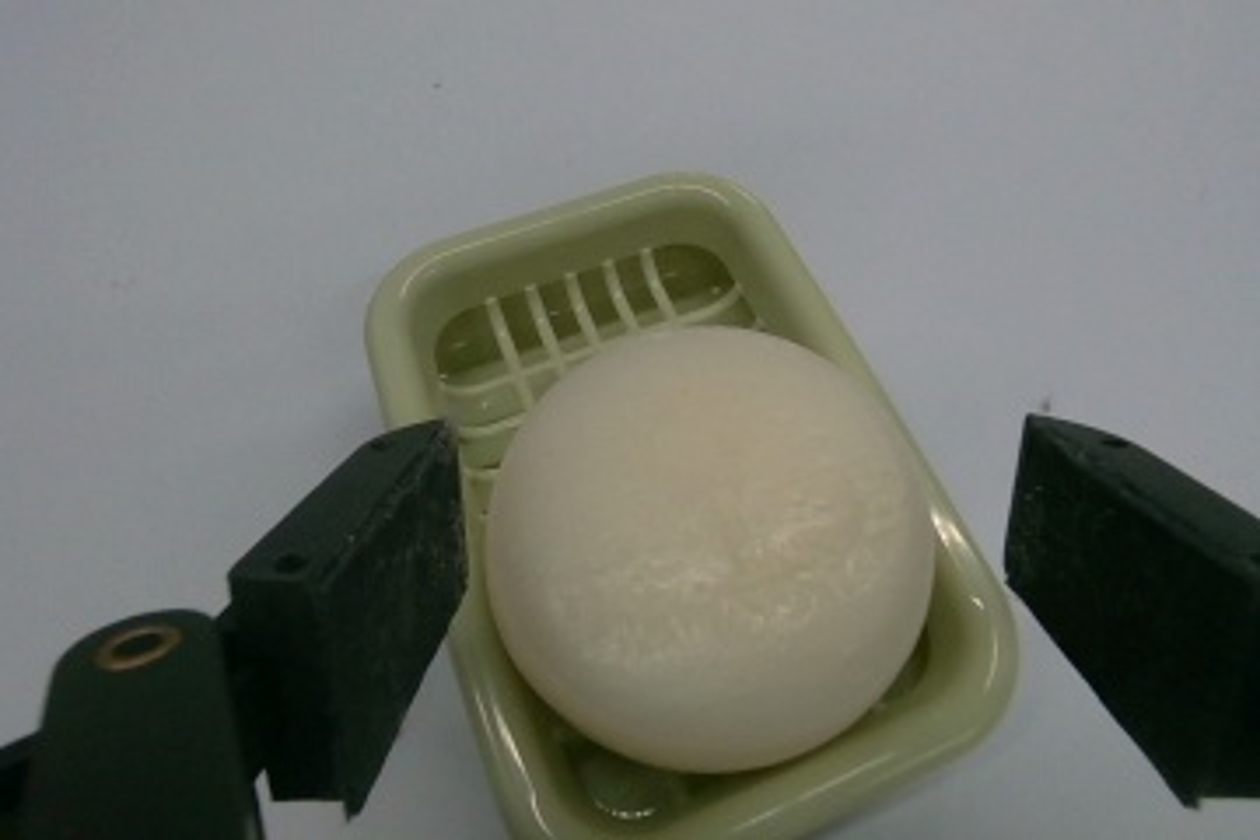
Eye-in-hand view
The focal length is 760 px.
<question>The cream ball at 712,551 width?</question>
<answer>6.4 centimeters</answer>
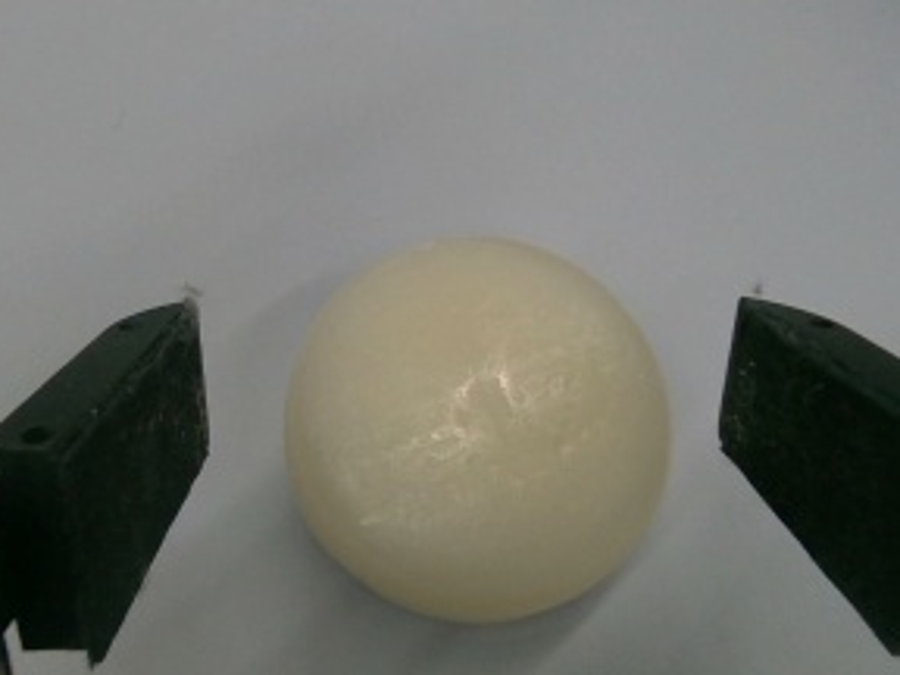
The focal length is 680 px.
<question>The cream-white ball at 479,439 width?</question>
<answer>6.3 centimeters</answer>
